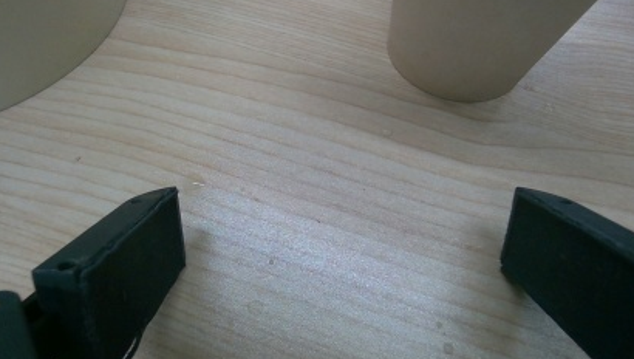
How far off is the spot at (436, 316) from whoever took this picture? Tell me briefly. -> 94 millimeters.
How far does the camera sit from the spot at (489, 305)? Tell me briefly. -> Estimated at 95 millimeters.
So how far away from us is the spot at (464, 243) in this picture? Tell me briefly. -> 103 millimeters, roughly.
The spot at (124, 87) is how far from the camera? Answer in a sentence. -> The depth is 128 millimeters.
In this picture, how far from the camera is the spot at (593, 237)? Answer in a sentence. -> It's roughly 63 millimeters from the lens.
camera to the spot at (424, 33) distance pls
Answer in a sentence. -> It's 105 millimeters away.
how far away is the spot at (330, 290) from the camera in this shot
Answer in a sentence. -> I'd estimate 97 millimeters.
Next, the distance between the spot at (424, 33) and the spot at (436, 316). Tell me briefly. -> About 85 millimeters.
